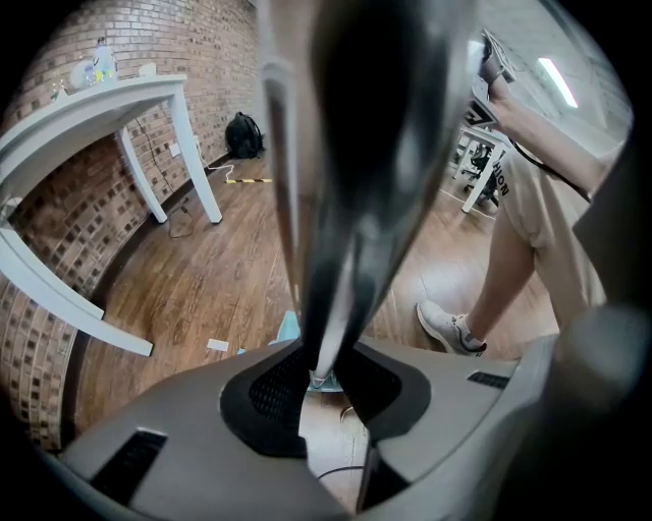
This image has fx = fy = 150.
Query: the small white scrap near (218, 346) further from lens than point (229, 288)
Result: No
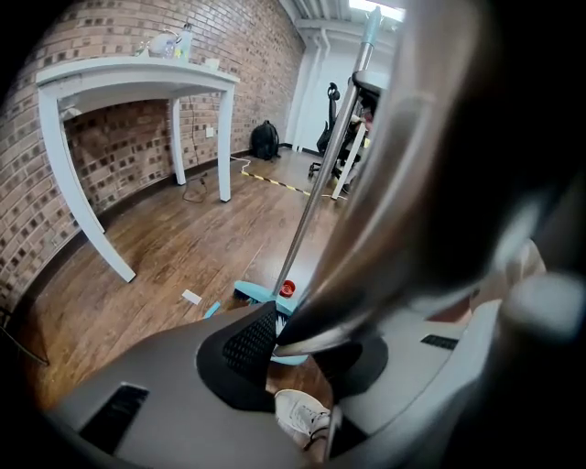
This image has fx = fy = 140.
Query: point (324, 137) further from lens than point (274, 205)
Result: Yes
